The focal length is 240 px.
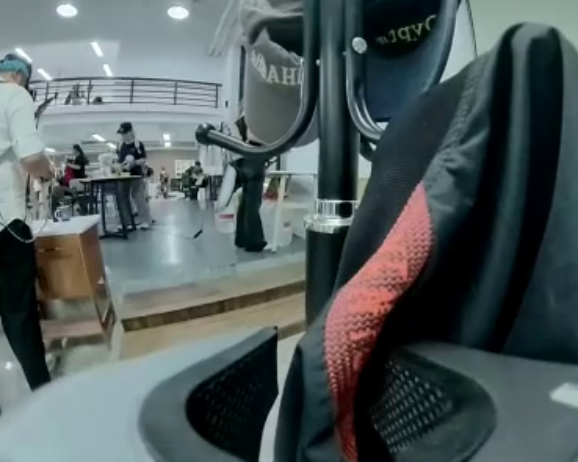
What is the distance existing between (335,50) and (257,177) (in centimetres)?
210.9

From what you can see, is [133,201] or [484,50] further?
[133,201]

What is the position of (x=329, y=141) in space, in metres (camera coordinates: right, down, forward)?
(0.029, -0.065, 0.164)

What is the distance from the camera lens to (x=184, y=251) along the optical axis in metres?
2.39

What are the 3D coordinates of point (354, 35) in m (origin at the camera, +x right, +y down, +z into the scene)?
(0.041, -0.134, 0.126)

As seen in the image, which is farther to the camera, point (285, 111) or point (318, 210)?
point (285, 111)

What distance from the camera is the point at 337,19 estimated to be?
0.424ft

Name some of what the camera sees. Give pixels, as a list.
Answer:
- cloth (492, 209)

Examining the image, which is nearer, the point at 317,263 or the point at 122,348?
the point at 317,263

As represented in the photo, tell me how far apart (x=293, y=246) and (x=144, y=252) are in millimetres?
1550

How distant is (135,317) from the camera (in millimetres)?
1402

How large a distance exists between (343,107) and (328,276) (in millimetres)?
130

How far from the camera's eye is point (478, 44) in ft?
3.52

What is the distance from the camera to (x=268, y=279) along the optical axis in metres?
1.94

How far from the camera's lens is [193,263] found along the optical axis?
6.775 ft

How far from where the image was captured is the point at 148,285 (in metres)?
1.74

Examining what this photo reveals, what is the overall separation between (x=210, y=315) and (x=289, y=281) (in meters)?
0.65

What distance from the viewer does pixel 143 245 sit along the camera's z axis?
2539mm
